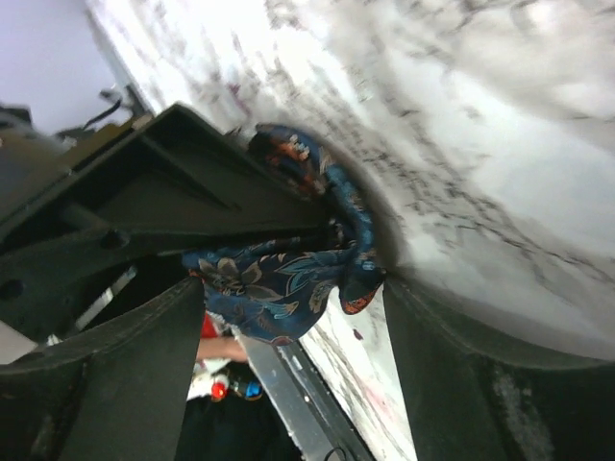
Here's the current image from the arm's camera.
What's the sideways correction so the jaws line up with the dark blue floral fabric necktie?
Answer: My estimate is 1.0 cm left.
